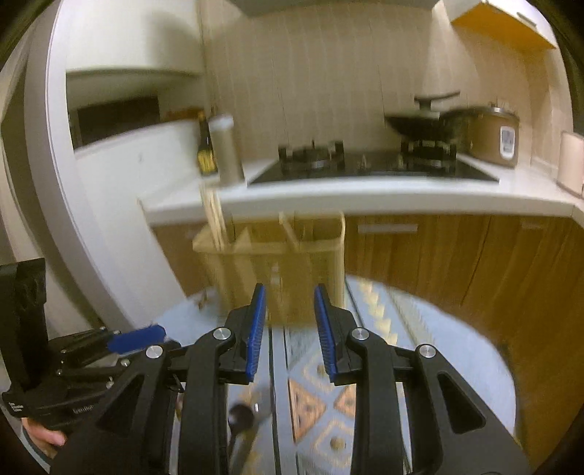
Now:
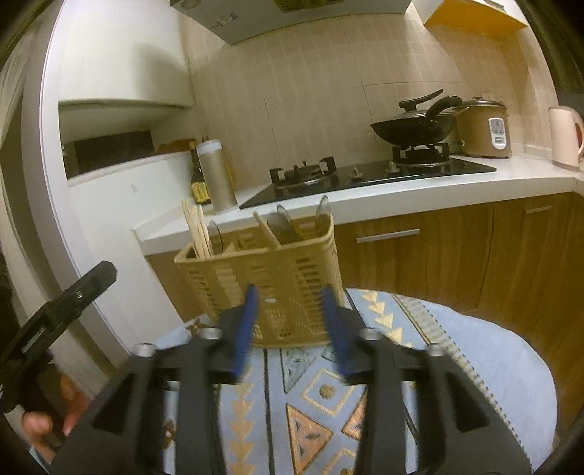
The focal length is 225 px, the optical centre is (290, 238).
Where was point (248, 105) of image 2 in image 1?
[260, 78]
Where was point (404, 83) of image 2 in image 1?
[420, 76]
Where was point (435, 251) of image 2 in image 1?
[429, 248]
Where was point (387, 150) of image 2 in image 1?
[395, 138]
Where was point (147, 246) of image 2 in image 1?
[152, 216]
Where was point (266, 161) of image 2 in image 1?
[274, 134]
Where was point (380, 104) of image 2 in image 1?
[394, 93]
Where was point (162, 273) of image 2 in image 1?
[165, 242]
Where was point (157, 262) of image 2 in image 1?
[160, 230]
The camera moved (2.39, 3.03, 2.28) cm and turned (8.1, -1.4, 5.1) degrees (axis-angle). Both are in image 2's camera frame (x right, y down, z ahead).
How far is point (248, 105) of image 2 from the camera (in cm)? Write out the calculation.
In image 1: (260, 78)
Lens distortion: too large to triangulate
Depth by eye ≈ 91.6 cm
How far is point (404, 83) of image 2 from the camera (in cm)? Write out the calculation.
In image 1: (420, 76)
Lens distortion: too large to triangulate
Depth by eye ≈ 73.9 cm
